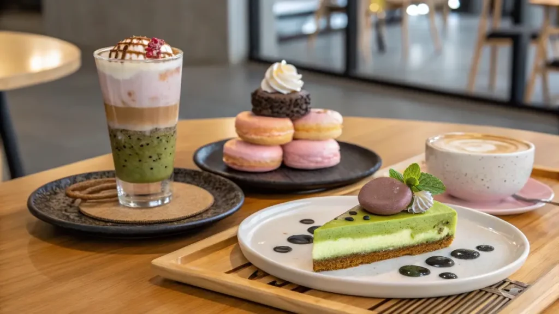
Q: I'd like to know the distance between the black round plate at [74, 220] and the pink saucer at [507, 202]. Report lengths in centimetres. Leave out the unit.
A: 39.5
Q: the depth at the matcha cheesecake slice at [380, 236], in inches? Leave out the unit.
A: 34.5
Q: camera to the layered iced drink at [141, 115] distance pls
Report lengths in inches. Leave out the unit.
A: 38.3
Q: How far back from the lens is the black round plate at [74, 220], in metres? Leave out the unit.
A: 0.951
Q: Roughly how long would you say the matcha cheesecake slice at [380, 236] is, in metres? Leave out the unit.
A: 0.116
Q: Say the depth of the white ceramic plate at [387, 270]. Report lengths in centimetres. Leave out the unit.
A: 86.1
